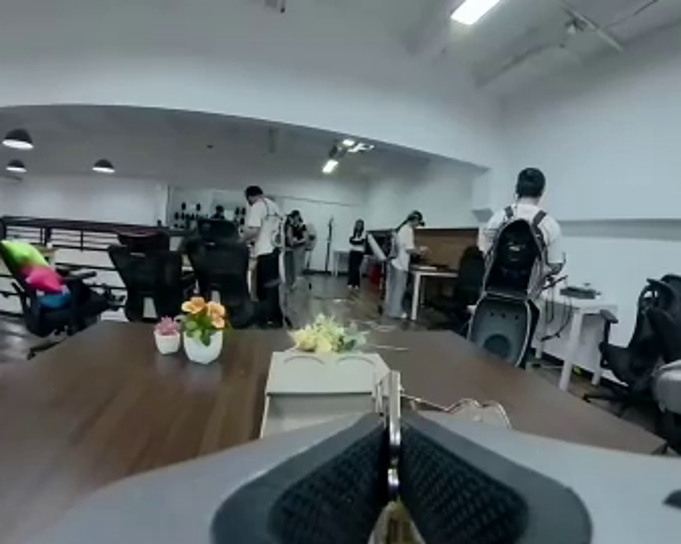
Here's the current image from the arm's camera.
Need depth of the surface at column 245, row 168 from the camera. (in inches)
190.9 inches

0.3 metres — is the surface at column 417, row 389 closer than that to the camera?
no

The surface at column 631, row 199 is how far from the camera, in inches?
67.3 inches

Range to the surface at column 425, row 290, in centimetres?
452.4 centimetres

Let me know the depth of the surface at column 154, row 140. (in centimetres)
428.9 centimetres

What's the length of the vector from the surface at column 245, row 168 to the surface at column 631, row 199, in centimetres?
510.5 centimetres

